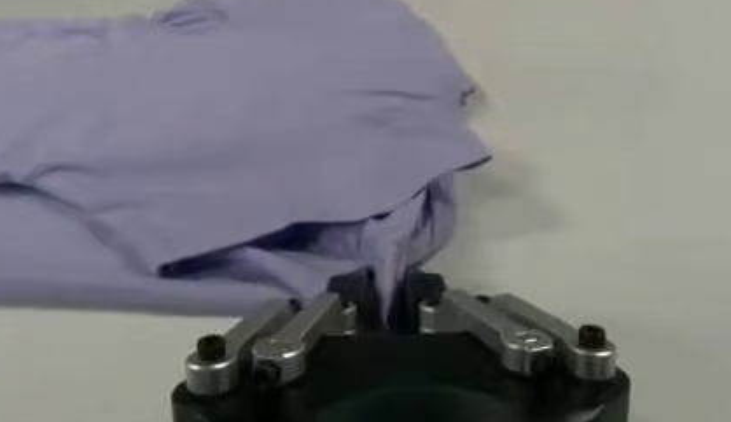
How far from the camera would you say the spot at (x=191, y=209) is?
A: 11 inches
B: 3 inches
C: 2 inches
D: 6 inches
A
Please determine how far apart the spot at (x=488, y=184) and the spot at (x=640, y=174) are.
A: 3 inches
B: 2 inches
A
Tell me how much more distant the spot at (x=98, y=20) is than the spot at (x=523, y=198).
A: 1 inch
B: 5 inches
C: 8 inches
D: 3 inches
C
What's the depth of the spot at (x=343, y=6) in this frame?
A: 10 inches
B: 19 inches
B
If you measured straight from the spot at (x=98, y=20) to the spot at (x=452, y=158) with a ruler, what would you get?
A: 14 inches
B: 23 inches
A
How much distance separates the camera from the spot at (x=452, y=158)?
A: 5 inches
B: 11 inches
B
i need the depth for the spot at (x=640, y=174)
A: 27 inches
B: 42 inches
C: 11 inches
D: 17 inches
C
Range to the spot at (x=488, y=184)?
A: 11 inches
B: 7 inches
C: 4 inches
D: 3 inches
A
